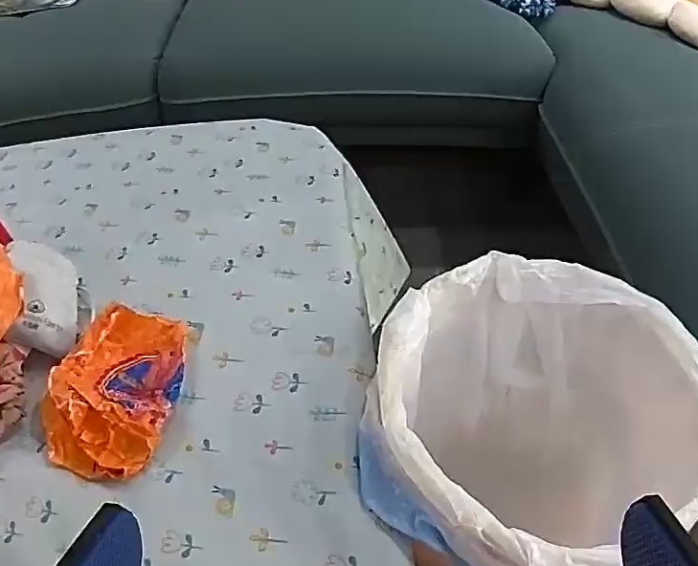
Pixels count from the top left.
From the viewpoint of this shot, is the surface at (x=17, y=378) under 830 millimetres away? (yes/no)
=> yes
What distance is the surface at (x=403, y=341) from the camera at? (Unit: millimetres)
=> 396
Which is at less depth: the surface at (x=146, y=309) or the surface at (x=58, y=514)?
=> surface at (x=58, y=514)
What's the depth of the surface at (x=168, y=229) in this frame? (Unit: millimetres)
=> 513
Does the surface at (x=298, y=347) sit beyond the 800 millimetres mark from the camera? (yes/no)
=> no
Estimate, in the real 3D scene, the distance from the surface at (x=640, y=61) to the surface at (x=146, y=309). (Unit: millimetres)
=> 965
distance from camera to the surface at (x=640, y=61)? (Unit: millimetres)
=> 960
